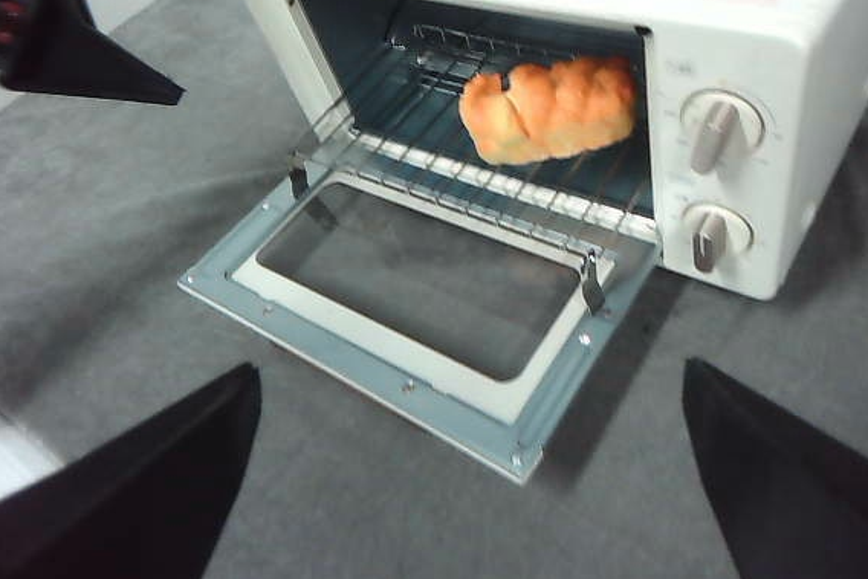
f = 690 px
Report the depth value at the bread seen at (569, 109). Tell me briefly.
Answer:
15.6 in, roughly.
how long the bread seen at (569, 109) is? Answer in a sentence.
Answer:
I'd put the bread seen at (569, 109) at 3.9 in.
would the bread seen at (569, 109) be more than 1 in across
Answer yes or no.
Answer:
Yes.
How far does the camera sit from the oven seen at (456, 284)? Answer in a sentence.
Answer:
The depth is 18.9 in.
